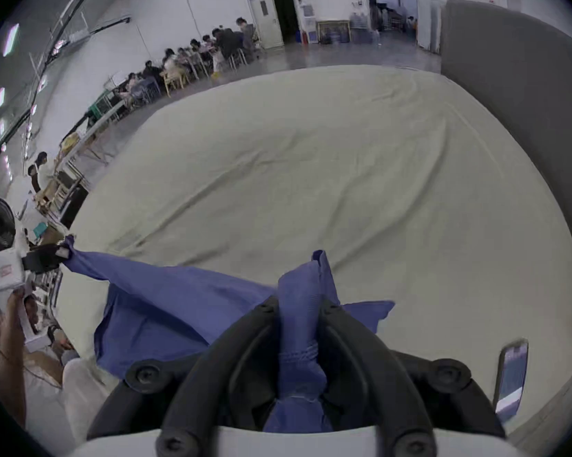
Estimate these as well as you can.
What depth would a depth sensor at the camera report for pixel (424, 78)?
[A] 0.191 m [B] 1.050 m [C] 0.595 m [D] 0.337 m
C
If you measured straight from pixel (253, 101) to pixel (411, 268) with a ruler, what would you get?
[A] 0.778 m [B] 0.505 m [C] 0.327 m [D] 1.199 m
A
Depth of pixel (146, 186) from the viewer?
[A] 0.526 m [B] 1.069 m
A
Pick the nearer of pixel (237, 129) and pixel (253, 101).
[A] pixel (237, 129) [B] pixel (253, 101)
A
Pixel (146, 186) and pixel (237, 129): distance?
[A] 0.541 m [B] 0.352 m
B
